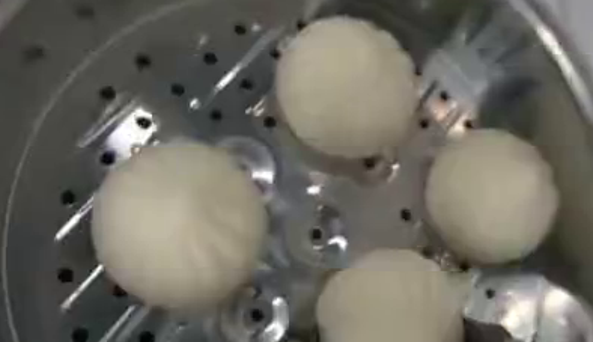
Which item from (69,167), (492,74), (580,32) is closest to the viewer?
(69,167)

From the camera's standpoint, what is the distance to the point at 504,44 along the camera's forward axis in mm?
260

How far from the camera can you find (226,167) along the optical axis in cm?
22.1

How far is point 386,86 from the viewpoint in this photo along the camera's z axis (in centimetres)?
23.9

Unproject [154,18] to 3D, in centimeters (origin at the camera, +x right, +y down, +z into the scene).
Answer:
(-7.2, -7.8, 27.7)

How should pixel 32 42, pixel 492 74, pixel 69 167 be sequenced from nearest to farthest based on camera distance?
pixel 32 42, pixel 69 167, pixel 492 74

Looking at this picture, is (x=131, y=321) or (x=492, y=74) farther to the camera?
(x=492, y=74)

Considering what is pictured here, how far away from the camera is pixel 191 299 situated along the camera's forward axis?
0.670ft

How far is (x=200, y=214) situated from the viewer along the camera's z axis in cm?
20.2

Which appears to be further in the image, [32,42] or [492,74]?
[492,74]

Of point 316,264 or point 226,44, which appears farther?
point 226,44

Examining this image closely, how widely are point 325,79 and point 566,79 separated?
4.85 inches

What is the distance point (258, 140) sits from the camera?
0.269 meters

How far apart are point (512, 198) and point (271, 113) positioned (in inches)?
5.33

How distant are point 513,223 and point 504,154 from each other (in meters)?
0.036

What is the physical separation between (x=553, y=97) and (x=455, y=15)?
0.229ft

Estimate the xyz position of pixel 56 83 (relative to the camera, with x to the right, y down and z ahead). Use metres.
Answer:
(-0.111, -0.040, 0.254)

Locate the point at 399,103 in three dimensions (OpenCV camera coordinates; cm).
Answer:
(5.2, -3.3, 24.3)

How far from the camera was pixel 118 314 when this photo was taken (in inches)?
9.11

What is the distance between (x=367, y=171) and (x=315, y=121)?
48mm

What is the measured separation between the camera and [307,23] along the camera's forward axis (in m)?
0.294

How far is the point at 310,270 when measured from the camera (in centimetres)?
25.3
